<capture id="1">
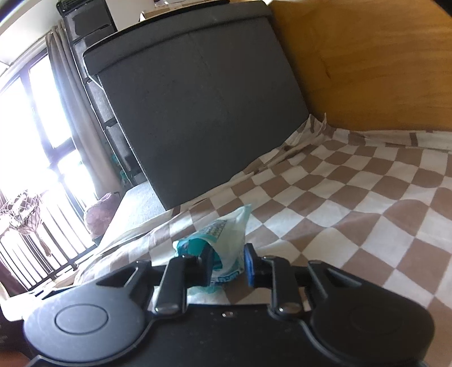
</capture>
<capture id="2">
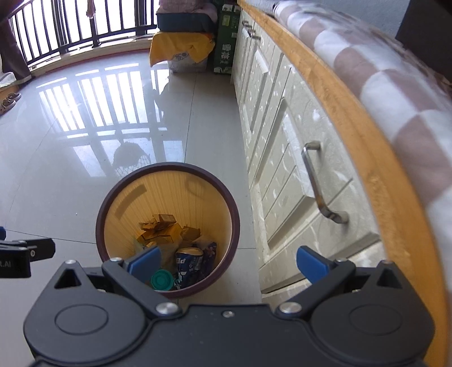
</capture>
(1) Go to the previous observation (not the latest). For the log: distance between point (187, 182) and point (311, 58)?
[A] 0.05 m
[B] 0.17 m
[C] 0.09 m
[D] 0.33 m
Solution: [D] 0.33 m
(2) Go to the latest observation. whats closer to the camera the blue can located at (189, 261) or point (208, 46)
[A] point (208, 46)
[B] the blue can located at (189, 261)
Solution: [B] the blue can located at (189, 261)
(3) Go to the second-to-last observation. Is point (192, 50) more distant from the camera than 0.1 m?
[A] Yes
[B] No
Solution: [A] Yes
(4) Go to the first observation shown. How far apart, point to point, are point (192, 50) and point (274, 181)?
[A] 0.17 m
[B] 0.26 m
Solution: [B] 0.26 m
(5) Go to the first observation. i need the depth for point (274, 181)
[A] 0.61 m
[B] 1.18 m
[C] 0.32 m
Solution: [C] 0.32 m
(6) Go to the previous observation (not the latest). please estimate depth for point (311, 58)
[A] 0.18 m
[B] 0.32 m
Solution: [B] 0.32 m
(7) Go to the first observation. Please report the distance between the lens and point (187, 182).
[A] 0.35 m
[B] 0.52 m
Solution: [A] 0.35 m
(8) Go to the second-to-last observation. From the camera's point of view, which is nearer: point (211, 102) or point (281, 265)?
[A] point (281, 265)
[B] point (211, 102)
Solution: [A] point (281, 265)
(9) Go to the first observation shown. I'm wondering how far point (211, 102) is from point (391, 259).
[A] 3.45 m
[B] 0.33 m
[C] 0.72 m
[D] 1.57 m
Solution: [B] 0.33 m
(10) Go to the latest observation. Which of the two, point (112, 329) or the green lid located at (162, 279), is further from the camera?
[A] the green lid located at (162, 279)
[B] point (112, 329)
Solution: [A] the green lid located at (162, 279)
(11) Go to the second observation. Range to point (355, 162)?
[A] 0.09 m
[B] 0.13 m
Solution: [B] 0.13 m
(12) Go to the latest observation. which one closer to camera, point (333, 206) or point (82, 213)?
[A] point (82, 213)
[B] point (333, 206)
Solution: [B] point (333, 206)
